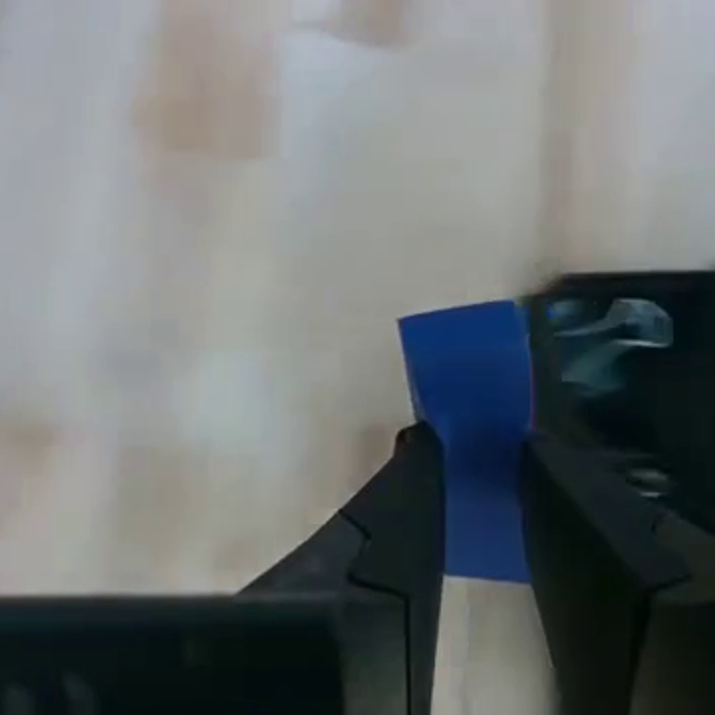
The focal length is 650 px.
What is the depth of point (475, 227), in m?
0.228
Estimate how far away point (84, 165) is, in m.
0.203
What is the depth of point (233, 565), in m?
0.199
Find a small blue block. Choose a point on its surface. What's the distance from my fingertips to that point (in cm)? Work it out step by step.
Where the fingertips would meet: at (492, 464), depth: about 10.9 cm
Small blue block: at (467, 360), depth: about 10.0 cm
Ahead = object depth - fingertip depth = 10.0 - 10.9 = -0.9 cm
Right of the fingertips: about -0.5 cm
Down from the fingertips: about -1.8 cm
Distance = sqrt(ahead^2 + right^2 + down^2) = sqrt((-0.9)^2 + (-0.5)^2 + (-1.8)^2) = 2.1 cm
